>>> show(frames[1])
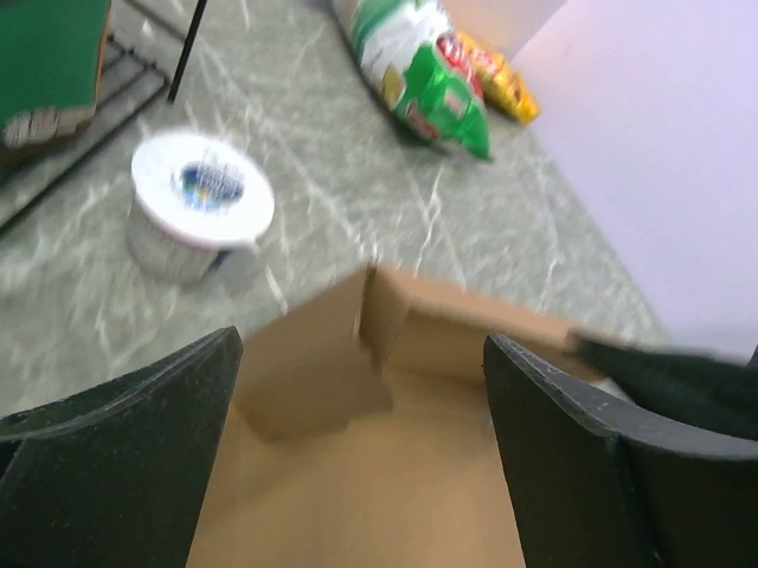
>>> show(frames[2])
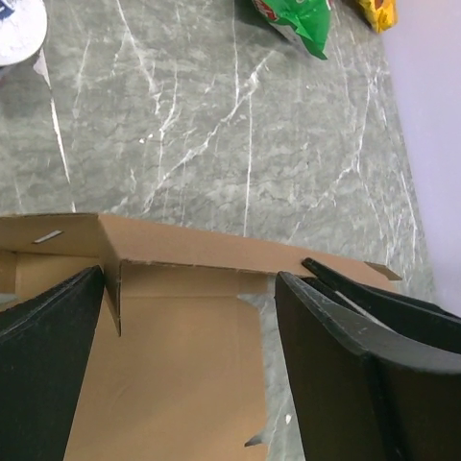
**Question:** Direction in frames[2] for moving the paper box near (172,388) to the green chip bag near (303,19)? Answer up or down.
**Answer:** up

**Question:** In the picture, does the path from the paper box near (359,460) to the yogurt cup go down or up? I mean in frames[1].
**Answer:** up

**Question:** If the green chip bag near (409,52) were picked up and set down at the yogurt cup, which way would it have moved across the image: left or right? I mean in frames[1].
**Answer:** left

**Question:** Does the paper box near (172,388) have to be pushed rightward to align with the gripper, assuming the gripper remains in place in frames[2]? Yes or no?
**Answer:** Yes

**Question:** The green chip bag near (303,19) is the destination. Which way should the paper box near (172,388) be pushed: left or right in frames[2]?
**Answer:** right

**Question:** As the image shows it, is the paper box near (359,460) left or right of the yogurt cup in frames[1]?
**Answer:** right

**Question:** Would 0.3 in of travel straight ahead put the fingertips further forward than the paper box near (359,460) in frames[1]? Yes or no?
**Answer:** No

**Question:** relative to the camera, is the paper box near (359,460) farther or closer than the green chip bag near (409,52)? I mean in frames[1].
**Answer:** closer

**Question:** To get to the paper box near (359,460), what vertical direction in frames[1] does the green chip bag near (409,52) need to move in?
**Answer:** down

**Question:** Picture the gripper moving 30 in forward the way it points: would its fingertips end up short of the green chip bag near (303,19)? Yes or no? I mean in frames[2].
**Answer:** No

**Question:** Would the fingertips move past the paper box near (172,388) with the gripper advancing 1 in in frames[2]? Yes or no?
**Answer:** Yes

